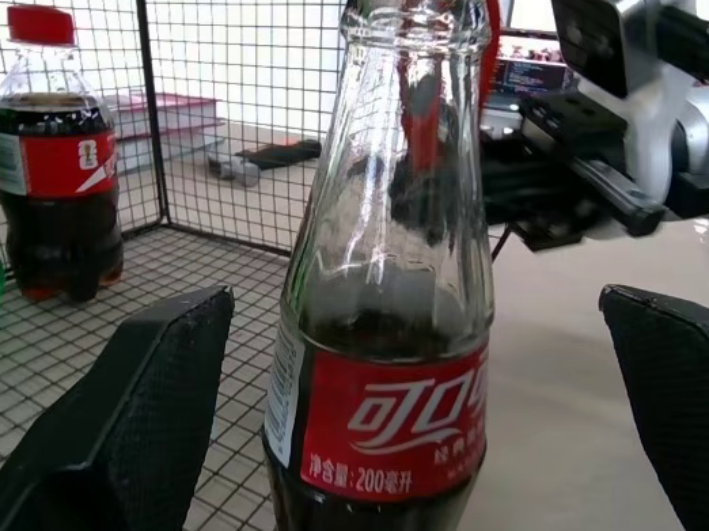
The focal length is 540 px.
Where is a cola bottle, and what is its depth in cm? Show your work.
Pixel: (374, 420)
Endpoints: (290, 268), (491, 280)
Apparent span = sqrt((491 - 290)**2 + (280 - 268)**2) = 201 px
Physical span ~ 4.4 cm
Depth = focal length * physical span / apparent span = 540 * 4.4 / 201 = 11.8 cm
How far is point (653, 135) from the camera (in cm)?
20.5
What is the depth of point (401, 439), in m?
0.110
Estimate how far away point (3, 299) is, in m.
0.320
